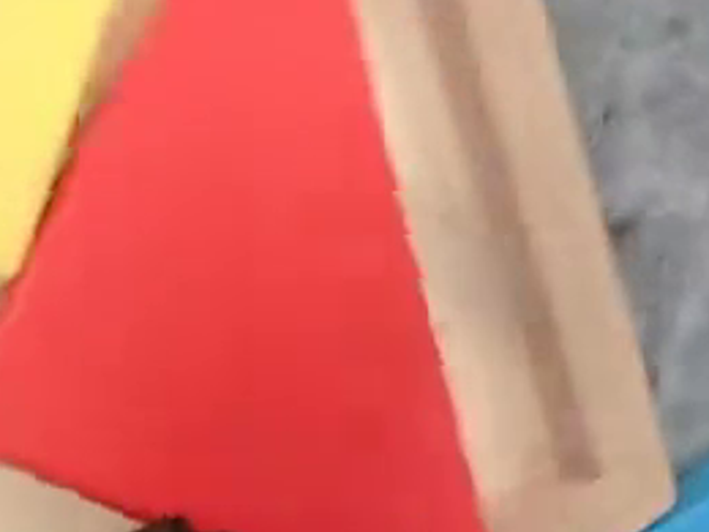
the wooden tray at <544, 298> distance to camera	14.7 cm.
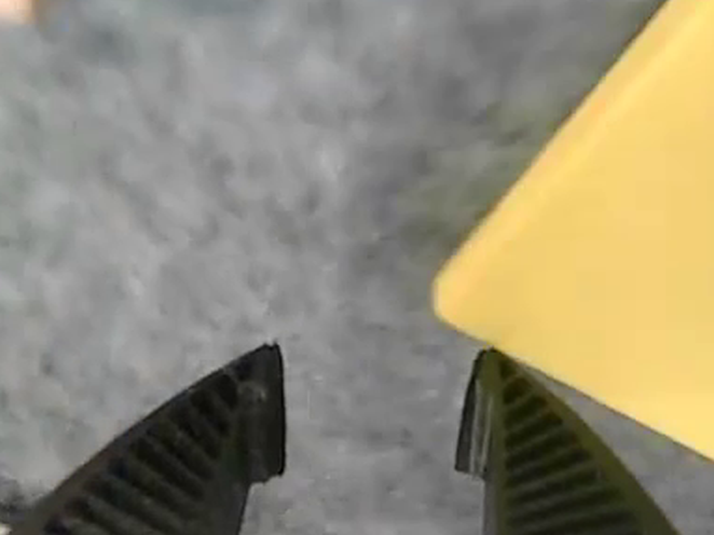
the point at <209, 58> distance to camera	10.8 cm.
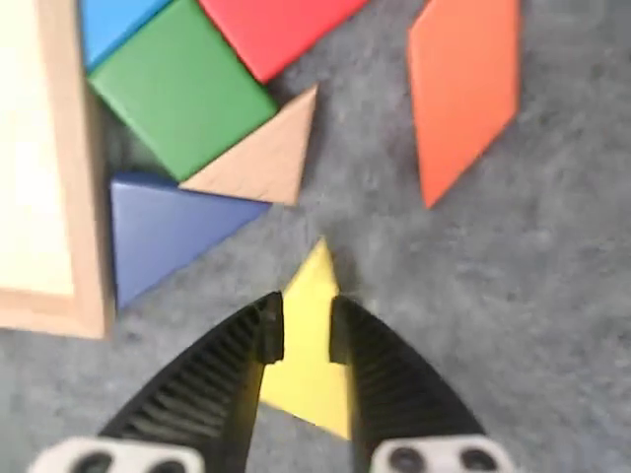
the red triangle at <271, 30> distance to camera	11.6 cm.
